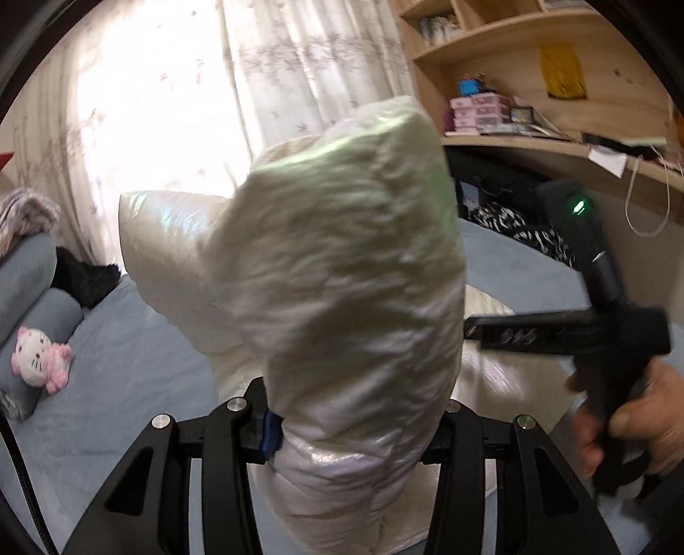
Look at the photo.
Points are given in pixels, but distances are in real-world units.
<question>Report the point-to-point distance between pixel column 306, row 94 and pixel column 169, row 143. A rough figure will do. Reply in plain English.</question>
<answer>Straight-line distance, pixel column 306, row 94 to pixel column 169, row 143: 723 mm.</answer>
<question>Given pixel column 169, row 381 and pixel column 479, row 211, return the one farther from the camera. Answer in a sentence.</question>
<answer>Of pixel column 169, row 381 and pixel column 479, row 211, the one sitting further away is pixel column 479, row 211.</answer>
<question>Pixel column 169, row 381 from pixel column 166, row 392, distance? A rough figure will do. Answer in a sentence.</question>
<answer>Measured in 3D, the distance from pixel column 169, row 381 to pixel column 166, row 392 is 23 mm.</answer>
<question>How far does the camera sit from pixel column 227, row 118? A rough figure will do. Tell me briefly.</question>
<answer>The depth at pixel column 227, row 118 is 984 mm.</answer>
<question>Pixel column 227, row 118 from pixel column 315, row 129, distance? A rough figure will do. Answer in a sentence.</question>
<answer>The 3D distance between pixel column 227, row 118 and pixel column 315, row 129 comes to 449 mm.</answer>
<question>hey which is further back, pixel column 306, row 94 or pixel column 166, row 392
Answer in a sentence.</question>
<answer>Between pixel column 166, row 392 and pixel column 306, row 94, the one that lies farther from the camera is pixel column 306, row 94.</answer>
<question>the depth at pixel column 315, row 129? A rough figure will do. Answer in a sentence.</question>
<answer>Along the camera's viewing axis, pixel column 315, row 129 is 1137 mm out.</answer>
